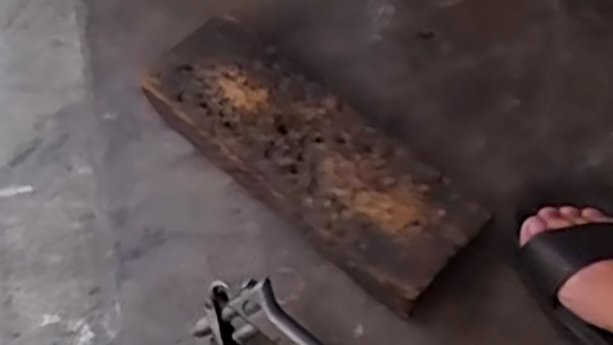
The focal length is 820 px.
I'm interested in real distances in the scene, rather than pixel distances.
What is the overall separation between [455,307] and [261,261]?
0.158 metres

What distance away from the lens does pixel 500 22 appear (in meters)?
0.766

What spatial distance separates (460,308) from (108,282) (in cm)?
28.5

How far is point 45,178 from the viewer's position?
73.6cm

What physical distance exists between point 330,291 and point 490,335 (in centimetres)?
12.8

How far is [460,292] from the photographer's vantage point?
0.646m

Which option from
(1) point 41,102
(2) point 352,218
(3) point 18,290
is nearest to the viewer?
(2) point 352,218

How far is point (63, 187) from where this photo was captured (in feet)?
2.387

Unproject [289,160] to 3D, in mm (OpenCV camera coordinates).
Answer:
(-13, -10, 654)

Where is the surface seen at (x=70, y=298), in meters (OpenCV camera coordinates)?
(-0.195, 0.103, 0.679)

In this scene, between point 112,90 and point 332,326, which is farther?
point 112,90

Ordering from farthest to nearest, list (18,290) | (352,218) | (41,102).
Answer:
(41,102), (18,290), (352,218)

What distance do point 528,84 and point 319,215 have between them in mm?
243

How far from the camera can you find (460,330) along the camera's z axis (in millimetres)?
638

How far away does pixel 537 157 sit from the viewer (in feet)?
2.302

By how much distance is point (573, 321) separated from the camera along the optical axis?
2.013 ft

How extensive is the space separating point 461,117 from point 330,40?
14.5 cm

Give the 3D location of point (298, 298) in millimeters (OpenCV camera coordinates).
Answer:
(-6, 100, 654)

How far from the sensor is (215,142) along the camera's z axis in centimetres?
66.9

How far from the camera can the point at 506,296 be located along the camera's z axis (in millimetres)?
643

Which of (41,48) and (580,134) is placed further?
(41,48)

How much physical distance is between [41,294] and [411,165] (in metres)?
0.324

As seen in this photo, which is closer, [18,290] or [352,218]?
[352,218]
